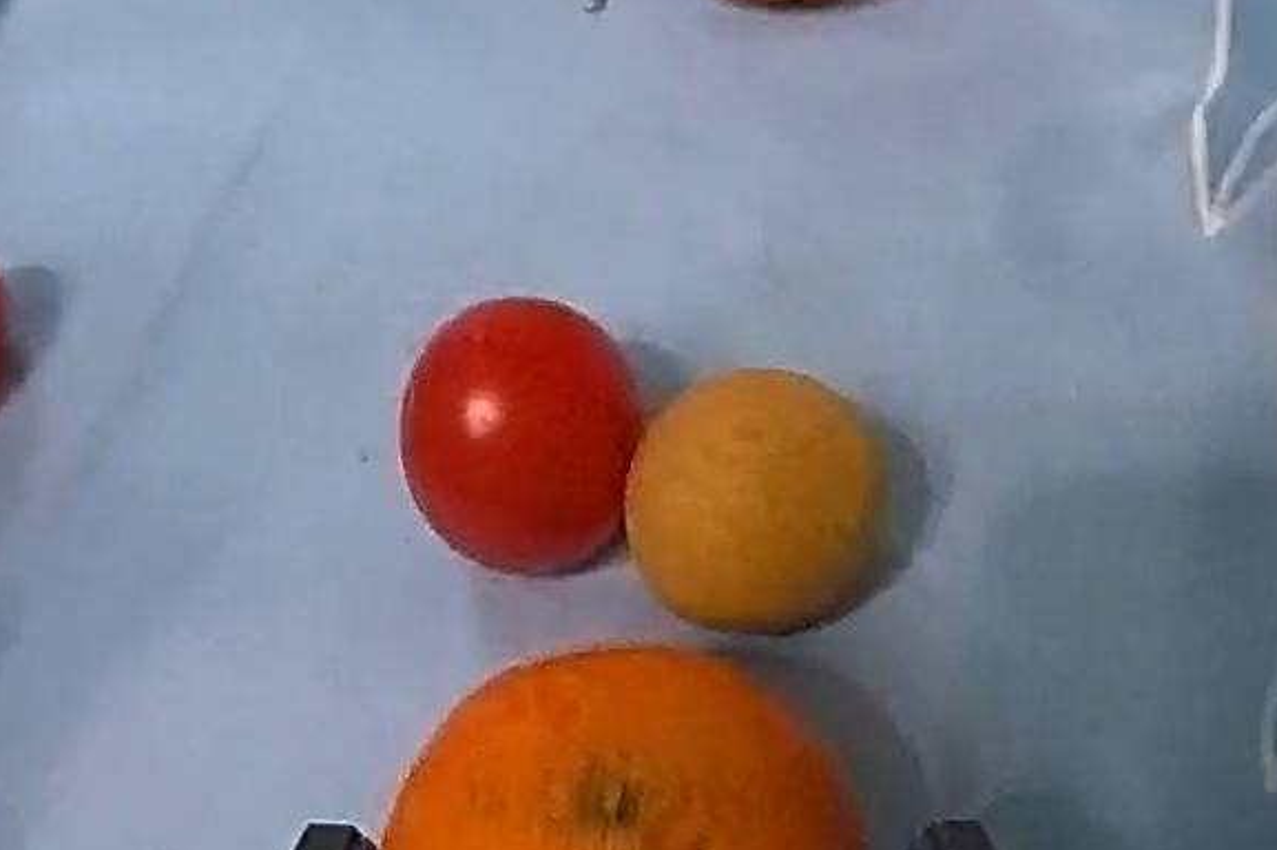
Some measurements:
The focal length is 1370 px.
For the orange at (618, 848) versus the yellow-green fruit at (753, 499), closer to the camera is the orange.
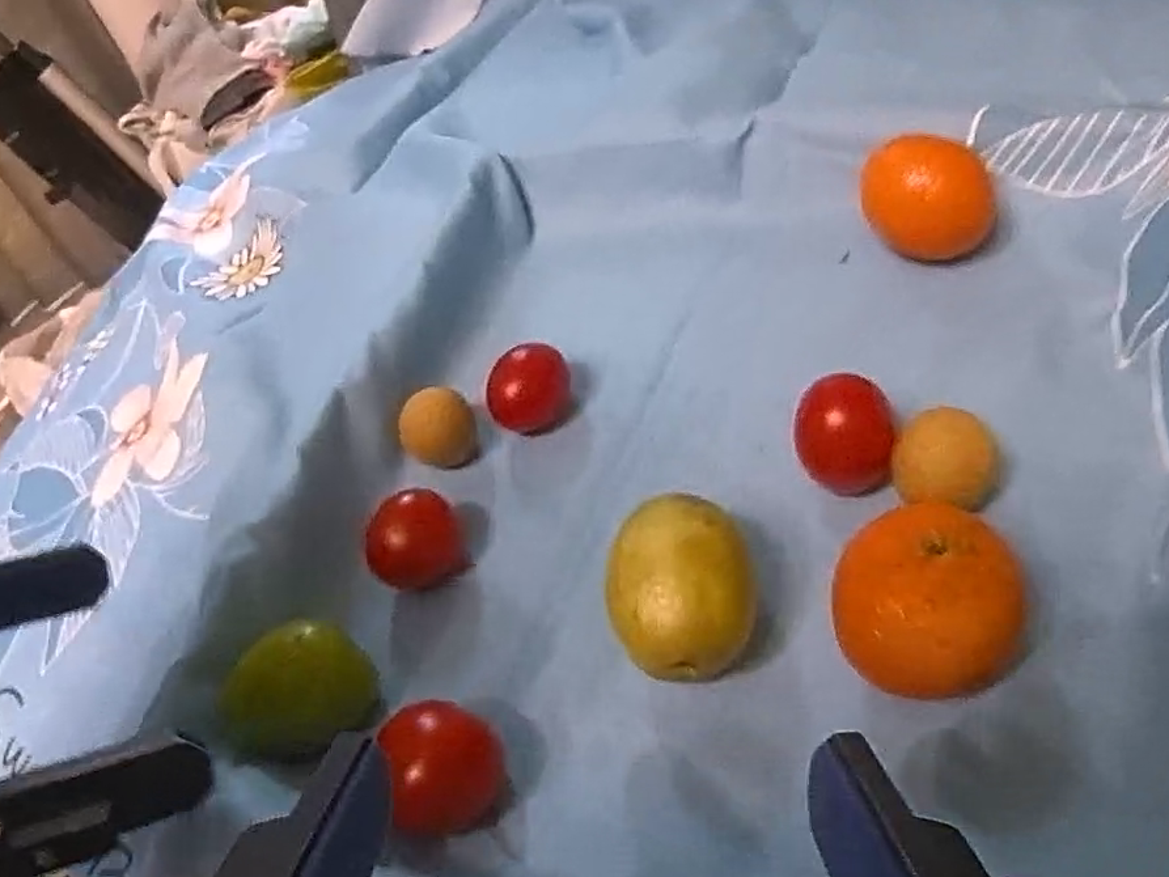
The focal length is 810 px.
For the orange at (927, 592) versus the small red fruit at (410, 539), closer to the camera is the orange.
